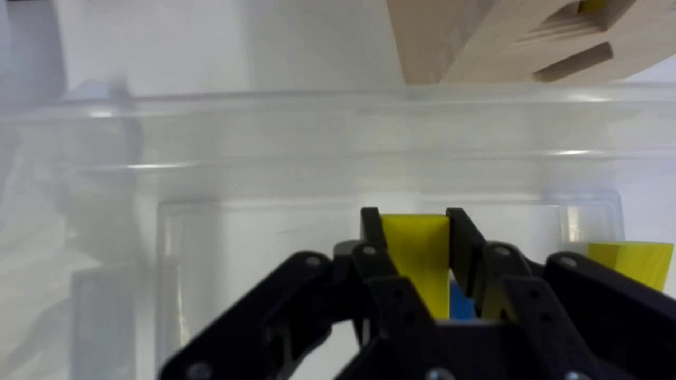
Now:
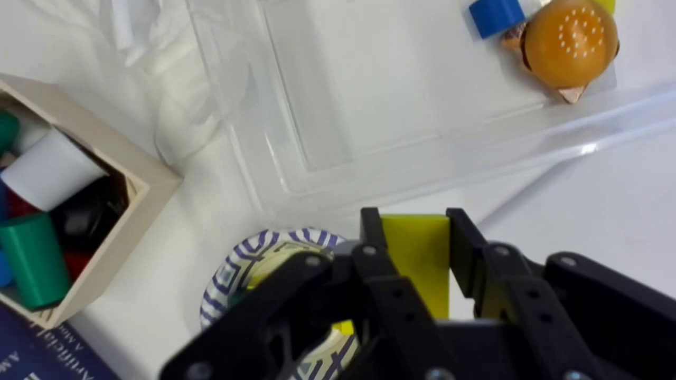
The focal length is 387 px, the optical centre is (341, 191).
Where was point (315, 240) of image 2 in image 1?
out of view
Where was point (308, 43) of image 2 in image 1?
[208, 280]
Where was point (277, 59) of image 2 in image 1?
[158, 293]
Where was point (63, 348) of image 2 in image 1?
out of view
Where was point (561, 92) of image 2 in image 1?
out of view
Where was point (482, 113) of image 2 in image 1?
out of view
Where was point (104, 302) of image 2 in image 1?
out of view
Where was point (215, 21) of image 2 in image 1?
[81, 230]
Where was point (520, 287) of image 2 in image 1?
on the gripper
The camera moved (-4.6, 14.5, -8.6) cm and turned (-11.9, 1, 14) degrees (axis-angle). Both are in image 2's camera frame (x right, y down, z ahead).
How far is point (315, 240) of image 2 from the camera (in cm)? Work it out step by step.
Same point in image 1: out of view, so can't triangulate
Depth ≈ 29.9 cm
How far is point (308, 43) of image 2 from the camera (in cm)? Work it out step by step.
Same point in image 1: (208, 280)
Lens distortion: small
Without the rotation = (208, 280) rotated by (11.9, -1, -14) degrees = (220, 228)
Disparity in y = 228 − 43 = 185 px
Pixels from centre = 228 − 191 = 37 px
Depth = (focal length × move down − pixels from centre × move ahead) / disparity = (387 × 14.5 − 37 × (-8.6)) / 185 = (5611.5 − (-318.2)) / 185 = 5929.7 / 185 = 32.1 cm
